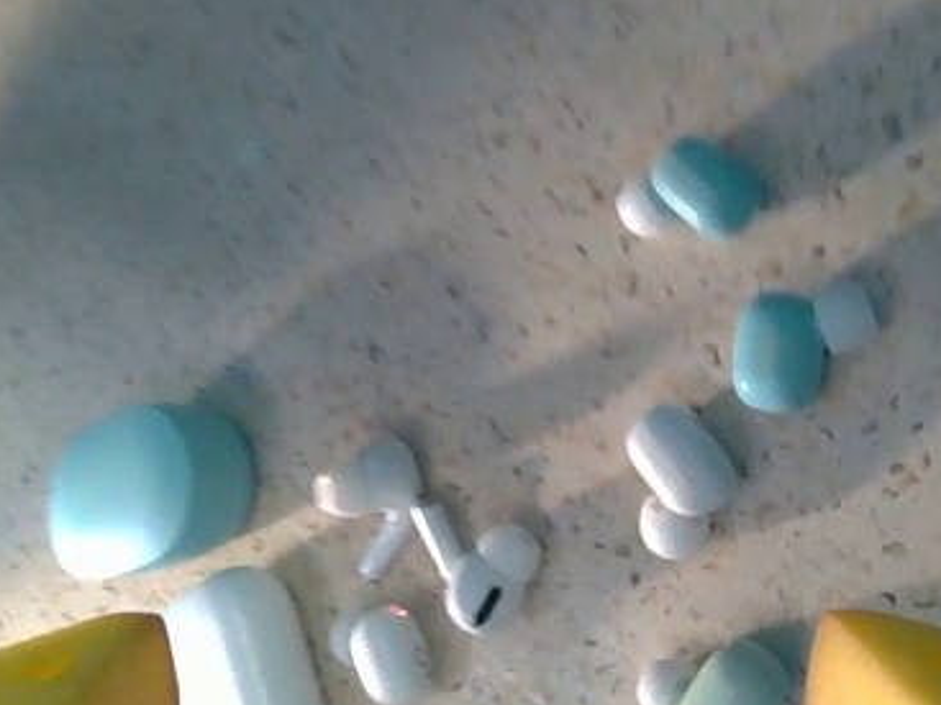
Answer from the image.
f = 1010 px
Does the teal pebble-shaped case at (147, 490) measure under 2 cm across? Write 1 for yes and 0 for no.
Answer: 0
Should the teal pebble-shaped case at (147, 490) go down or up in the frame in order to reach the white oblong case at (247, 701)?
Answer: down
